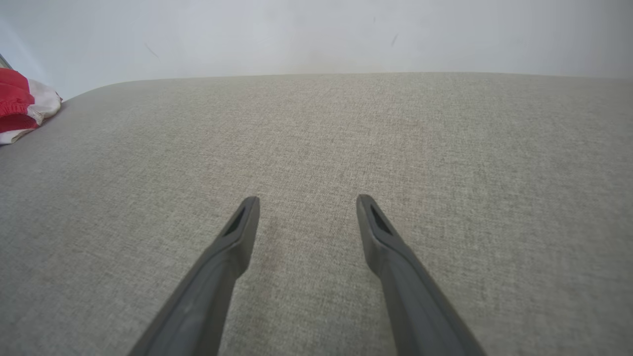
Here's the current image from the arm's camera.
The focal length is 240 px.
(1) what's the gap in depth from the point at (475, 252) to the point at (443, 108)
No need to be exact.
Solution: approximately 0.08 m
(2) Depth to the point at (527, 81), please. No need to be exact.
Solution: approximately 0.20 m
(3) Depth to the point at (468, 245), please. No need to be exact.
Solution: approximately 0.10 m
